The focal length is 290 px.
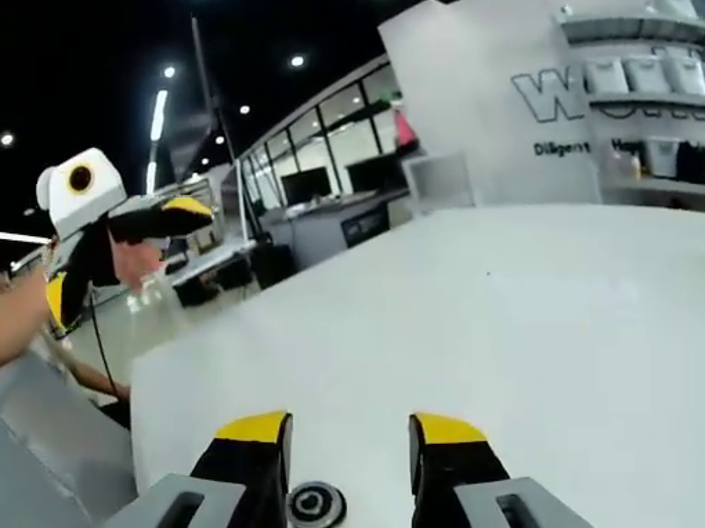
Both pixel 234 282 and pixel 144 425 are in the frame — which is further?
pixel 234 282

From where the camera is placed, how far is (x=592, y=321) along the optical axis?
0.258 meters

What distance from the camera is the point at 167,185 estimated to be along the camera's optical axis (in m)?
4.575

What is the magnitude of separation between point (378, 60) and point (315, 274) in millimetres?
3212

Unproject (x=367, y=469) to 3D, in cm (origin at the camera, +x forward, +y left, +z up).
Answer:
(18.8, -1.2, -16.1)

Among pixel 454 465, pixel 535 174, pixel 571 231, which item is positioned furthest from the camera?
pixel 535 174

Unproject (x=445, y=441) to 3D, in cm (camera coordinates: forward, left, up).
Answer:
(7.4, -2.9, -5.4)

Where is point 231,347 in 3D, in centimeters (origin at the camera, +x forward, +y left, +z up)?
(45.2, 20.6, -14.1)

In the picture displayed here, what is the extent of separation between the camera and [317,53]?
2.960 m

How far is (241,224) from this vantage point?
776 millimetres

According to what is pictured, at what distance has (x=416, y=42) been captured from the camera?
197.9 centimetres

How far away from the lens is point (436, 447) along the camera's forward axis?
7.1 centimetres

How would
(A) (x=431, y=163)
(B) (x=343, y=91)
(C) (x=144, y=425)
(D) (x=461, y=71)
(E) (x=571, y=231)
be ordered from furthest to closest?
1. (B) (x=343, y=91)
2. (D) (x=461, y=71)
3. (A) (x=431, y=163)
4. (E) (x=571, y=231)
5. (C) (x=144, y=425)

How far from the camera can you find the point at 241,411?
0.289 m

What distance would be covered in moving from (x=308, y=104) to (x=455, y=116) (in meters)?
2.443

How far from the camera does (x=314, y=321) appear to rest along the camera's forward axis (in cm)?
47.7

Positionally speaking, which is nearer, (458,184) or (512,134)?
(458,184)

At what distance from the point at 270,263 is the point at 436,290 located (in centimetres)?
255.7

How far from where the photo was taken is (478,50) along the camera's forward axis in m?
1.738

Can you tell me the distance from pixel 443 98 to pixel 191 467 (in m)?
2.650

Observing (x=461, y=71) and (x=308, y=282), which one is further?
(x=461, y=71)

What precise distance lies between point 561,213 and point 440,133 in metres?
1.829

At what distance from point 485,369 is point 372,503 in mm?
172
